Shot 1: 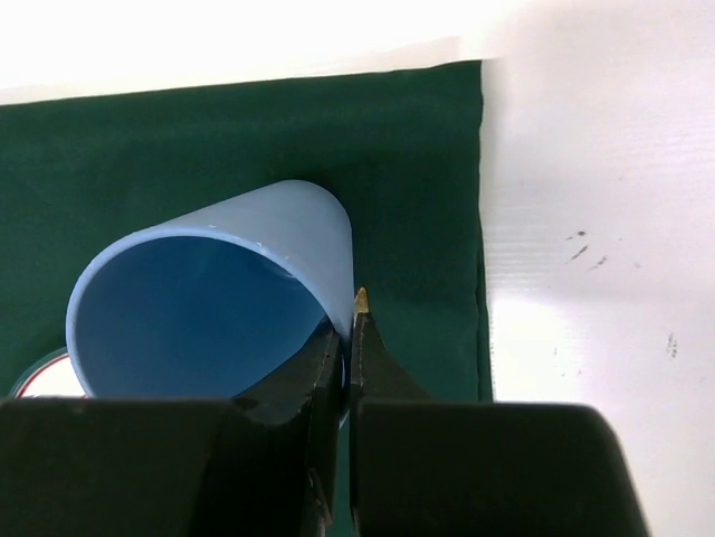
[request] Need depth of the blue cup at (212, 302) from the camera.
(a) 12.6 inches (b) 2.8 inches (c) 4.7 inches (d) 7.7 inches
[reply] d
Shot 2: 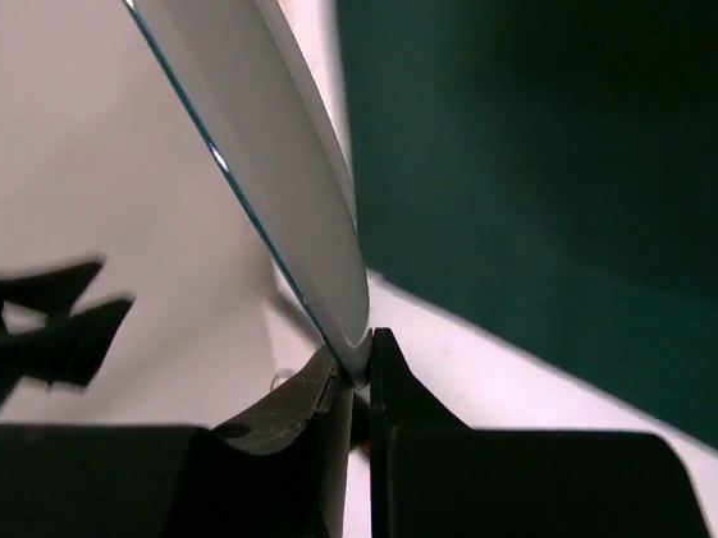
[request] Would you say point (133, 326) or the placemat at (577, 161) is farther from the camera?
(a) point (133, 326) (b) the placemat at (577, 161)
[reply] a
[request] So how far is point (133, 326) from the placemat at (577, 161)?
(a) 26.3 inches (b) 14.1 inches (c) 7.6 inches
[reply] a
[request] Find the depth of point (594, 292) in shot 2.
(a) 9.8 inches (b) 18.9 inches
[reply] a
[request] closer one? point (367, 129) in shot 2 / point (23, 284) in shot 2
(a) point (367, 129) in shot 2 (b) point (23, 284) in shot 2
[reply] a
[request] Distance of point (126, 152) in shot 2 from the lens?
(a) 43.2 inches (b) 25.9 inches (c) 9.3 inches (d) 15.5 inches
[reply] b
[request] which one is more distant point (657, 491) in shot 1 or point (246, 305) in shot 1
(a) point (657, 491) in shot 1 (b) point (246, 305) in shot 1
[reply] a
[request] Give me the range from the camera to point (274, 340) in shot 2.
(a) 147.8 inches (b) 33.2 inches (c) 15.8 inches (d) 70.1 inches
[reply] b
